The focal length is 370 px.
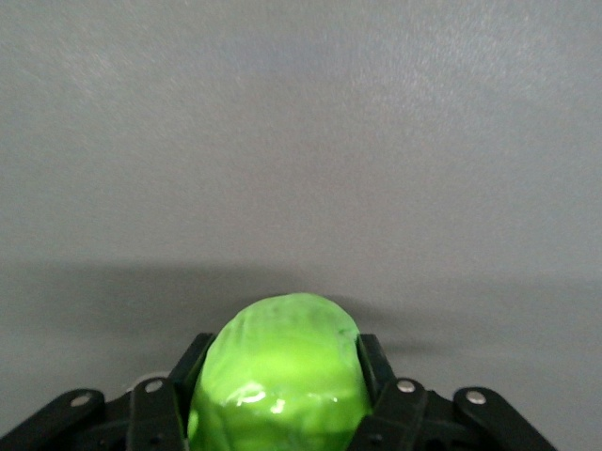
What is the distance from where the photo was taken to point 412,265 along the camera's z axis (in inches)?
6.90

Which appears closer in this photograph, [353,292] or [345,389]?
[345,389]

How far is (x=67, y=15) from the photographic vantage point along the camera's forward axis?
16.3 centimetres

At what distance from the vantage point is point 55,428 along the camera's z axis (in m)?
0.095

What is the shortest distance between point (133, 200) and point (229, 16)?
0.096 metres

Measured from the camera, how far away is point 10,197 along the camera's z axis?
174 mm

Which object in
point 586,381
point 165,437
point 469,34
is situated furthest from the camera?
point 586,381

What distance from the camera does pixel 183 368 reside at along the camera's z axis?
0.128 meters

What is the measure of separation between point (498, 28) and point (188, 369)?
19.1cm

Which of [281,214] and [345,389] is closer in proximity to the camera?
[345,389]

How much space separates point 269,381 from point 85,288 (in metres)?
0.120

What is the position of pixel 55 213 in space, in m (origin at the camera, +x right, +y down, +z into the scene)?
(-0.120, -0.006, 0.175)

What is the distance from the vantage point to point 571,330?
0.584ft

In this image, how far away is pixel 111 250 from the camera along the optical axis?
177 mm

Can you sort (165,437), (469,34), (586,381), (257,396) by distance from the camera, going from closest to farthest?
(165,437) < (257,396) < (469,34) < (586,381)

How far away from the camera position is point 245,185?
6.75 inches

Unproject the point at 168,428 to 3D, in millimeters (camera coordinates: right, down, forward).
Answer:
(-33, 50, 88)

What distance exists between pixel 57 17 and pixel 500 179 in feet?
0.708

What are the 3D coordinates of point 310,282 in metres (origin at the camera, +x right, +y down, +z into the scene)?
(0.004, 0.027, 0.177)

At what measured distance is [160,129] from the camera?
16.9 centimetres

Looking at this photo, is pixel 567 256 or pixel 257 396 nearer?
pixel 257 396

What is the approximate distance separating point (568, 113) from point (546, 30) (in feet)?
0.124

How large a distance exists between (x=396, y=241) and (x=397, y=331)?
0.045m
